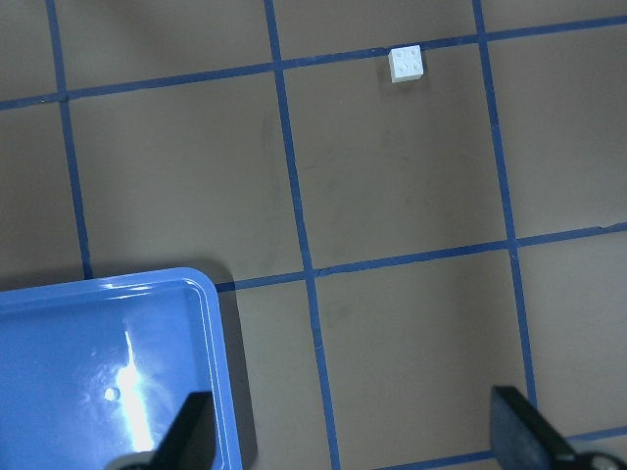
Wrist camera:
the block at column 406, row 59 camera range (cm): 50
the block at column 406, row 59 - width (cm): 3
